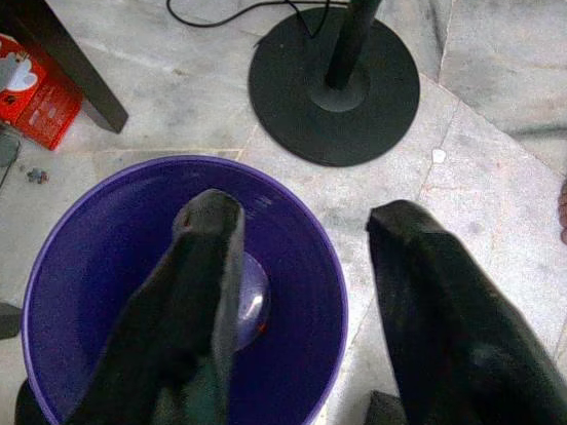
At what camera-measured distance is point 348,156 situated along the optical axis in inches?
27.05

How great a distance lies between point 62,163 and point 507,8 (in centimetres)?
83.9

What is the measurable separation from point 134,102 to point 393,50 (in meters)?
0.455

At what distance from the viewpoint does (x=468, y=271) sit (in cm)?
6.9

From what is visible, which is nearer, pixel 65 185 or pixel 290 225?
pixel 290 225

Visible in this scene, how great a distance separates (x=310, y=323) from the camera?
0.446m

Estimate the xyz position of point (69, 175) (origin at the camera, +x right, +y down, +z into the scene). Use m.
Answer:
(-0.349, -0.061, 0.665)

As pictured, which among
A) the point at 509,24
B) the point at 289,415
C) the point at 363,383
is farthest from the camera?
the point at 509,24

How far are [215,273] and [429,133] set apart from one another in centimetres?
71.8

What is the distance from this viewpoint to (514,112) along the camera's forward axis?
2.432 feet

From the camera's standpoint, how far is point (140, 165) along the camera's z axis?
1.178 ft

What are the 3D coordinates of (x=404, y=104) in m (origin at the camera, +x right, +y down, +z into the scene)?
(0.204, -0.184, 0.706)

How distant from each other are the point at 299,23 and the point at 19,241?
0.585m

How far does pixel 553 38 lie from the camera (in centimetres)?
76.9

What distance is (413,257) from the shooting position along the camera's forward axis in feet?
0.244

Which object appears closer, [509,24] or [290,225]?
[290,225]

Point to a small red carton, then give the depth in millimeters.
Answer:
(9, 83), 554 millimeters

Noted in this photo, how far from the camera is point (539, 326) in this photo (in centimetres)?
69.2
